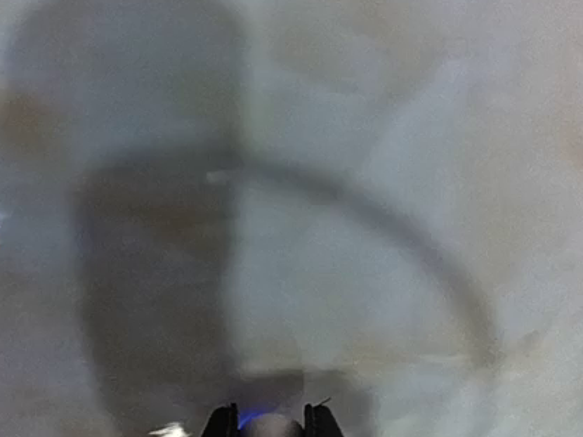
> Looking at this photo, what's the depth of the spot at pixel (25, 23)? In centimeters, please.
6.1
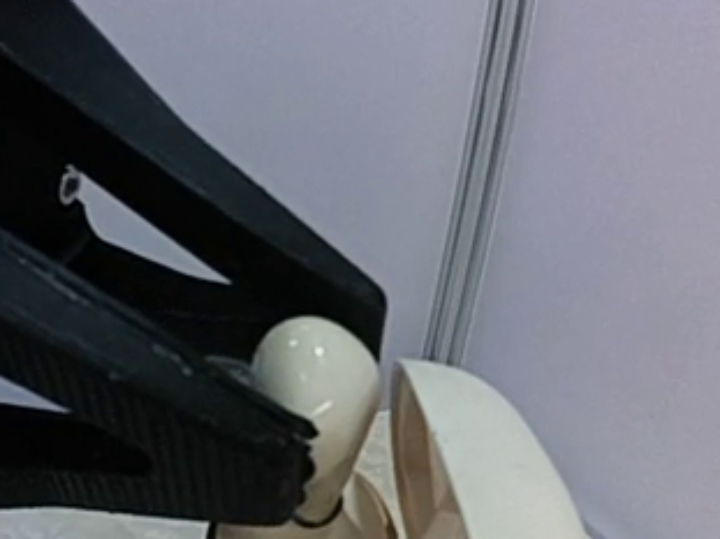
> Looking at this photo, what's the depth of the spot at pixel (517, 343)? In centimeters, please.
74.8
